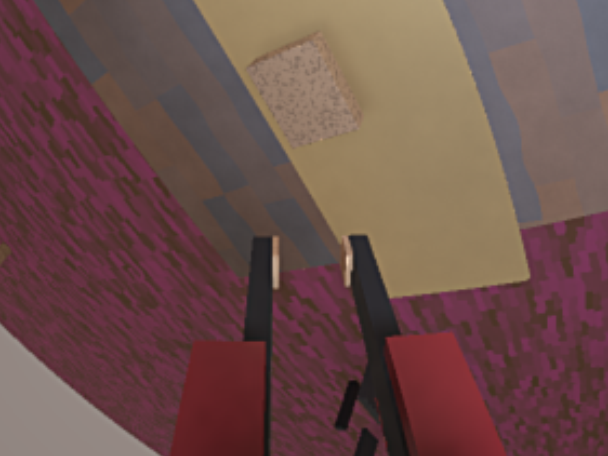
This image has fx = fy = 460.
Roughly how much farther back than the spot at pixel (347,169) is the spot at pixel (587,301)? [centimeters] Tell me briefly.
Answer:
Around 84.5 cm, I think.
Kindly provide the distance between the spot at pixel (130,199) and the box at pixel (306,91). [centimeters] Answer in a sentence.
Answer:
I get 146.2 cm.
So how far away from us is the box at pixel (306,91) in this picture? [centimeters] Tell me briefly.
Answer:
About 40.3 cm from the camera.
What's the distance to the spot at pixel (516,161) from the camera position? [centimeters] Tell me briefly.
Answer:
Somewhere near 41.1 cm.
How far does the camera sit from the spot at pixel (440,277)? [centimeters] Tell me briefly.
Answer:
54.8 cm, roughly.
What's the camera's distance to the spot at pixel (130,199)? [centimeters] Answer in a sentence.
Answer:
Its depth is about 170.2 cm.
